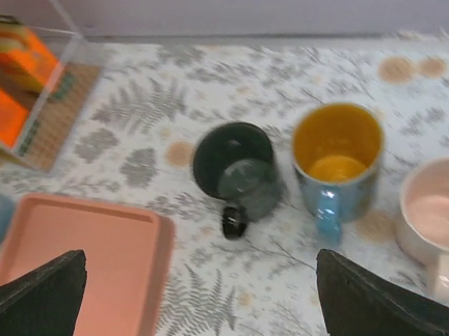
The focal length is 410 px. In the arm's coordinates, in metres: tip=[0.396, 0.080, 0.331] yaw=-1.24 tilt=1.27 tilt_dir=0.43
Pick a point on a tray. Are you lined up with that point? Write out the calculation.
Tray: pixel (126, 243)
Going straight down, the gripper lands at: (297, 330)
Offset right in the picture ≈ -0.201 m
Offset up in the picture ≈ 0.110 m
Picture right, in the arm's axes = (cos(yaw), sin(yaw)) = (cos(-1.24), sin(-1.24)) = (0.325, -0.946)
Picture up, in the arm's axes = (-sin(yaw), cos(yaw)) = (0.946, 0.325)
Move = offset right × picture right + offset up × picture up = -0.201 × (0.325, -0.946) + 0.110 × (0.946, 0.325) = (0.039, 0.226) m
Goal = tip + move = (0.396, 0.080) + (0.039, 0.226) = (0.435, 0.306) m
Distance to move = √(0.039² + 0.226²) = 0.229 m
Lined up (within 0.02 m)? 0.229 ≥ 0.02, so no
